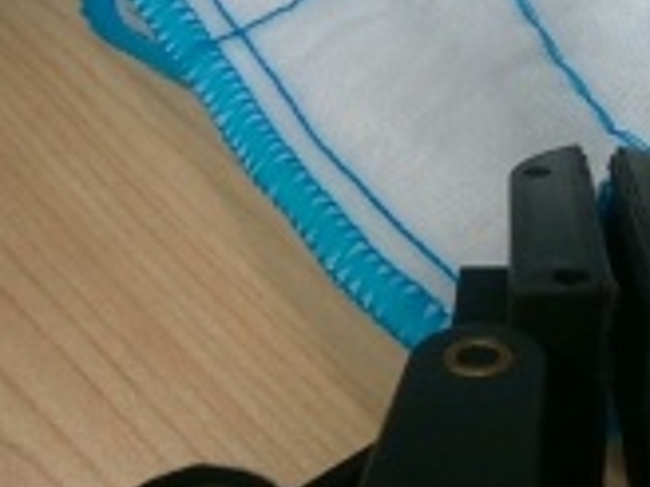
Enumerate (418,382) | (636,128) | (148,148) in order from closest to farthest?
(418,382), (636,128), (148,148)

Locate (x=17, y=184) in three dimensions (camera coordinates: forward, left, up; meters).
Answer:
(0.160, 0.051, 0.011)

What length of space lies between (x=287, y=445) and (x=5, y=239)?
0.204 feet

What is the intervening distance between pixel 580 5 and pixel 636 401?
0.076 metres

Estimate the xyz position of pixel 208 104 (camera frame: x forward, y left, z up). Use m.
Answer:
(0.142, 0.018, 0.022)

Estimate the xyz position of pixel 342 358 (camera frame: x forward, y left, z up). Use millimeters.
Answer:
(126, -3, -16)

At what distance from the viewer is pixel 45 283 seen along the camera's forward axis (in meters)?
0.148

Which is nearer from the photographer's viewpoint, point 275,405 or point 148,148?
point 275,405

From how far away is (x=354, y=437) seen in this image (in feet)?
0.400

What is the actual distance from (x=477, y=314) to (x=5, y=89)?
12.0cm

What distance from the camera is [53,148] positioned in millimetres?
162

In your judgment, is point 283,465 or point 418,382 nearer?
point 418,382

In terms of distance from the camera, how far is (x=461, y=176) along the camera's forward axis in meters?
0.117

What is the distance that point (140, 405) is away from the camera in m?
0.133

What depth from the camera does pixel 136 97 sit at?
163 mm

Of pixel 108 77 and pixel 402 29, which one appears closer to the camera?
pixel 402 29

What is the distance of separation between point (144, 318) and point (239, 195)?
0.023 metres

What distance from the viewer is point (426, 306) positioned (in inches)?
4.06

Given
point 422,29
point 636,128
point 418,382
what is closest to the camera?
point 418,382

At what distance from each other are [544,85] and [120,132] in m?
0.077

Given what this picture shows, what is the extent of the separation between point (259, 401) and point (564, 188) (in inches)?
2.31

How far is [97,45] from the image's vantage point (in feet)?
0.565

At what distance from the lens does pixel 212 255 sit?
14.2cm
